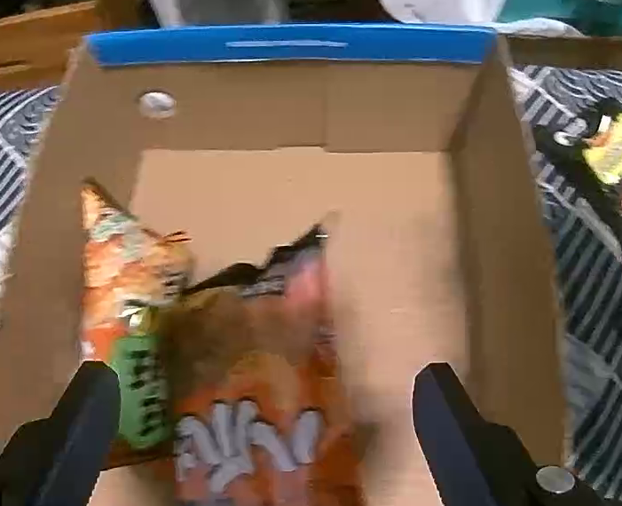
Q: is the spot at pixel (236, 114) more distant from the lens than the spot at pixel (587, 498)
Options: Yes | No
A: Yes
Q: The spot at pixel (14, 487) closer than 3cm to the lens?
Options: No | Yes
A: No
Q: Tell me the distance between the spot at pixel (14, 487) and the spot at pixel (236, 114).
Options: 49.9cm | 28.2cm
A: 28.2cm
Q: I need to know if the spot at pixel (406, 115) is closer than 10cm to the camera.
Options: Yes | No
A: No
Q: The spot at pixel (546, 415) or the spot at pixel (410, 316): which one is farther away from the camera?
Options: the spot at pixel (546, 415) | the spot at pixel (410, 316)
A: the spot at pixel (410, 316)
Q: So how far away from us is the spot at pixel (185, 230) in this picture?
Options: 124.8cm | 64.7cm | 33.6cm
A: 33.6cm
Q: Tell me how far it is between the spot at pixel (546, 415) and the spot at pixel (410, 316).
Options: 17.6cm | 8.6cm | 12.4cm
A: 12.4cm
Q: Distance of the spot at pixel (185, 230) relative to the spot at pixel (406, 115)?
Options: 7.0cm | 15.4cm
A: 15.4cm
